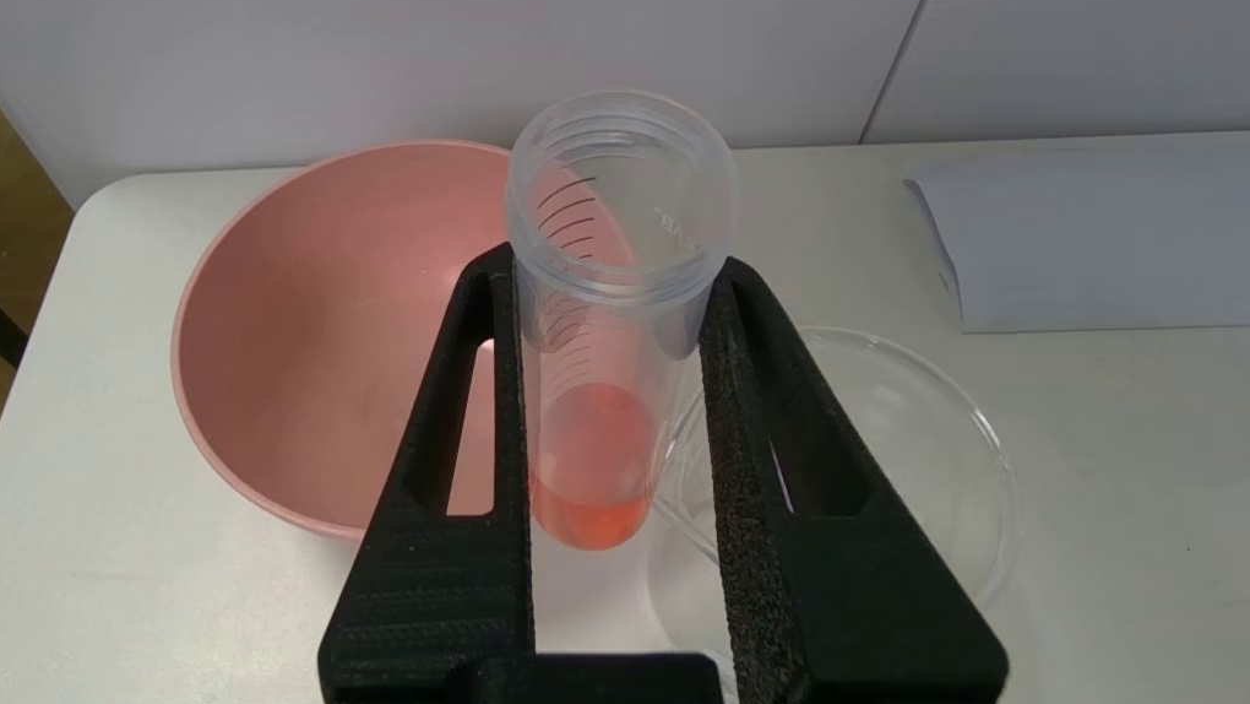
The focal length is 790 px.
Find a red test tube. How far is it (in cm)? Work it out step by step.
Pixel: (609, 355)
Endpoints: (520, 313), (699, 329)
Apparent size = sqrt((699 - 520)^2 + (329 - 313)^2) = 180 px
Real size: about 2.7 cm
Depth = focal length * real size / apparent size = 790 * 2.7 / 180 = 11.8 cm
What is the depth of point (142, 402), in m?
0.317
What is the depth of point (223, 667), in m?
0.262
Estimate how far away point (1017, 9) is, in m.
0.341
